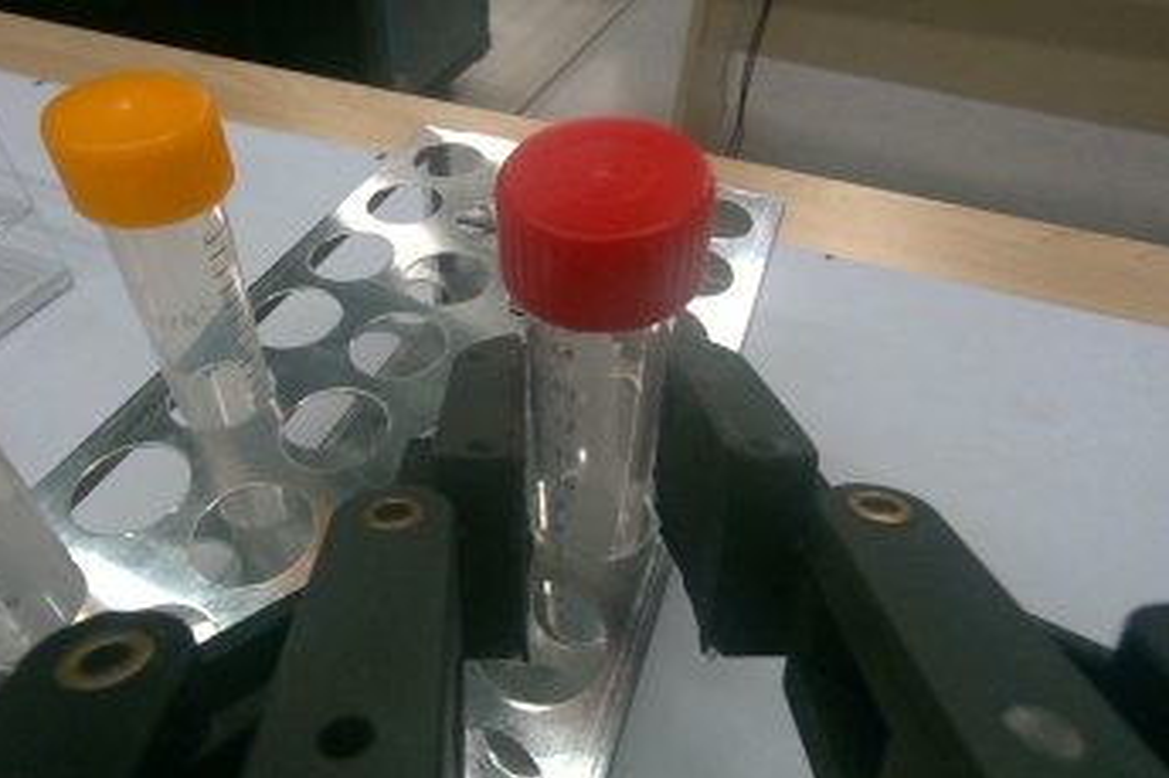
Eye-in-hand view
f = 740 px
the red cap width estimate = 0.018 m
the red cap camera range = 0.062 m
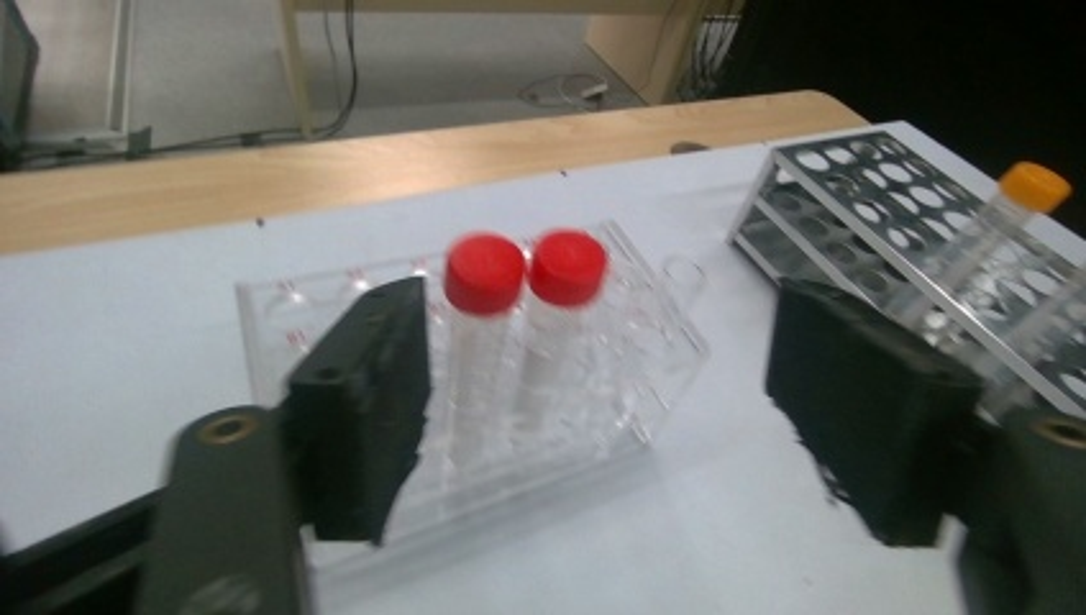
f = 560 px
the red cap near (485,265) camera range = 0.140 m
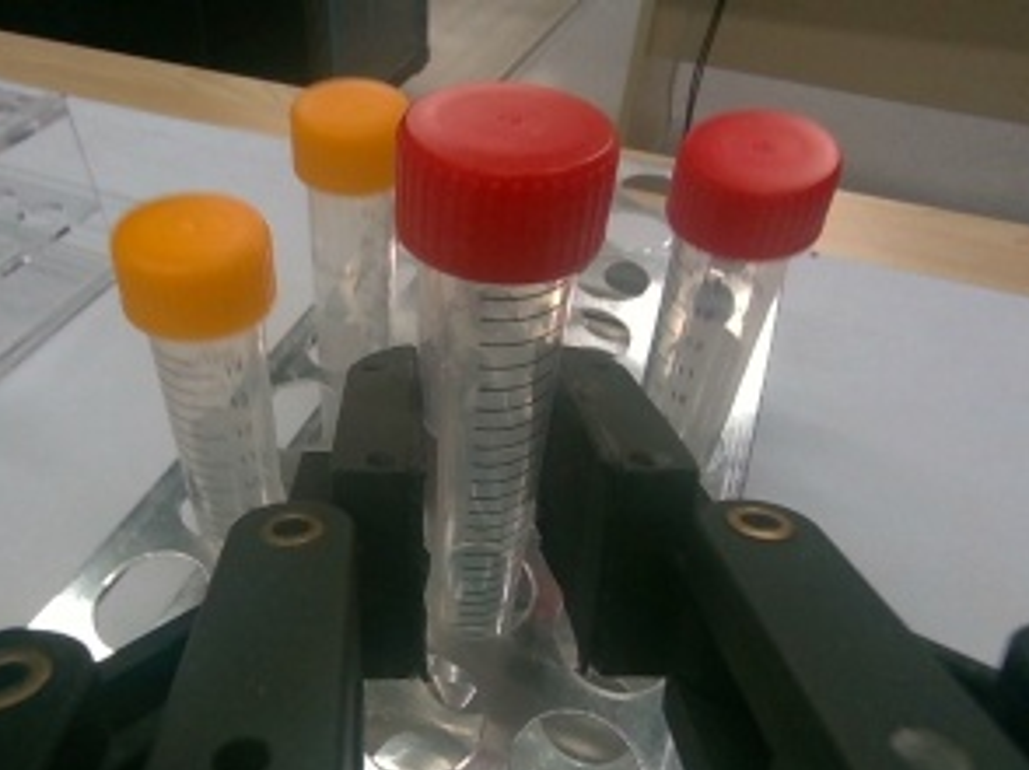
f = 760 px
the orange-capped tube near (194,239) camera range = 0.098 m
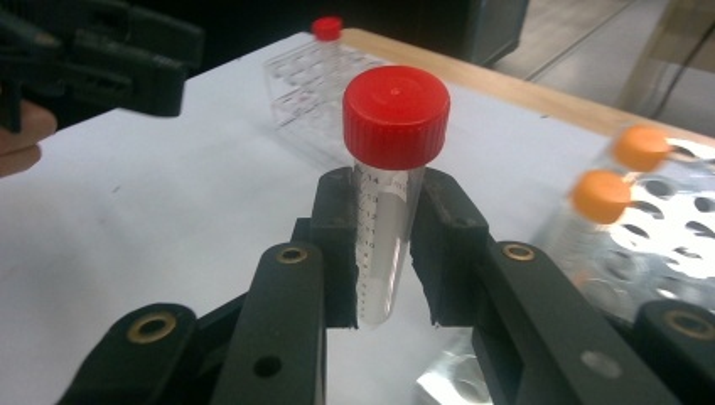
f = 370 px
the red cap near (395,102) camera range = 0.062 m
